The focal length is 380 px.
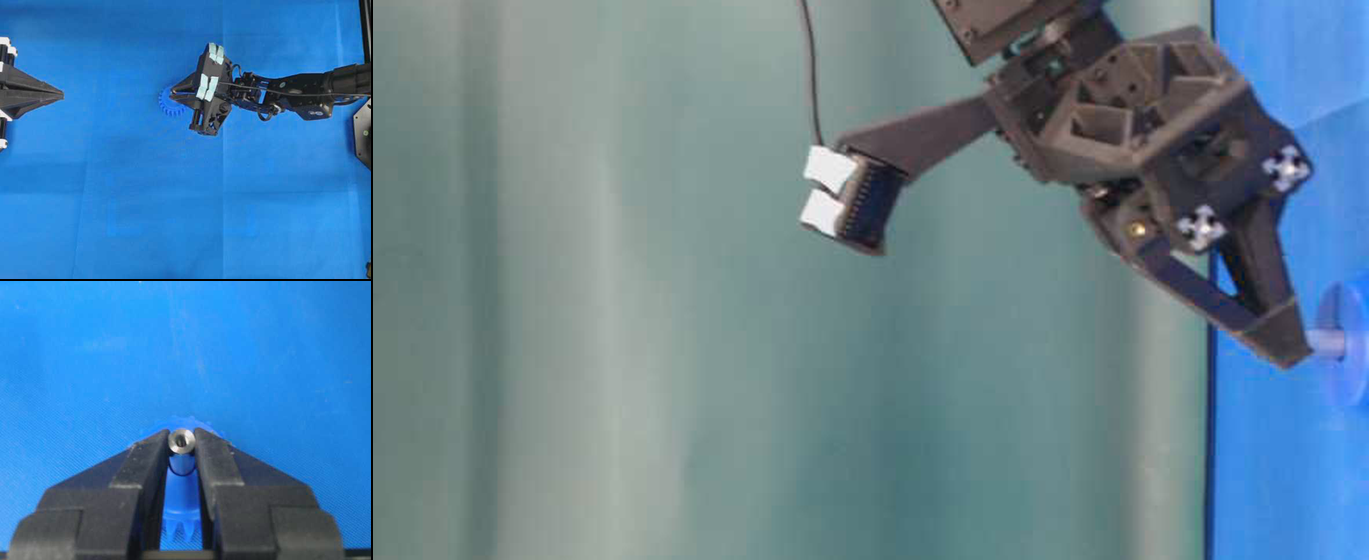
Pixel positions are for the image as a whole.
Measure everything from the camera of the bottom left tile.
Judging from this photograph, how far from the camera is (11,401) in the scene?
0.238 meters

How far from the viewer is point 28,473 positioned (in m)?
0.219

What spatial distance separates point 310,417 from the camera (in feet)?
0.782

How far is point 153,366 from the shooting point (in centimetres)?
25.1

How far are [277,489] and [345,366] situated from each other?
20.0cm

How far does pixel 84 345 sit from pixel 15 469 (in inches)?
3.69

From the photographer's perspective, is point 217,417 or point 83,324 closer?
point 217,417

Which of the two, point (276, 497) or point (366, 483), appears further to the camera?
point (366, 483)

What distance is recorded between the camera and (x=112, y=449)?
0.226 m

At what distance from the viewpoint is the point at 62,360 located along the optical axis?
251mm

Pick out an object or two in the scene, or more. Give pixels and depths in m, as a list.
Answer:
- blue gear (181, 514): 0.172 m
- pin (181, 442): 0.158 m

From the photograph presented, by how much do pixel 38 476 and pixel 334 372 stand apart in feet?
0.655

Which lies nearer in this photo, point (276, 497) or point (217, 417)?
point (276, 497)

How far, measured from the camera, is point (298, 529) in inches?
2.85

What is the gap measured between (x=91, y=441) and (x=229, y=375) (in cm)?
9.9

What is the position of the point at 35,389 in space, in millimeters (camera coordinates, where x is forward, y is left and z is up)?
(242, 95, 23)

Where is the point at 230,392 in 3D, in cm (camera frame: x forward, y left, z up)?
(24.5, -3.1, 2.2)

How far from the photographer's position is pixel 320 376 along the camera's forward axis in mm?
251
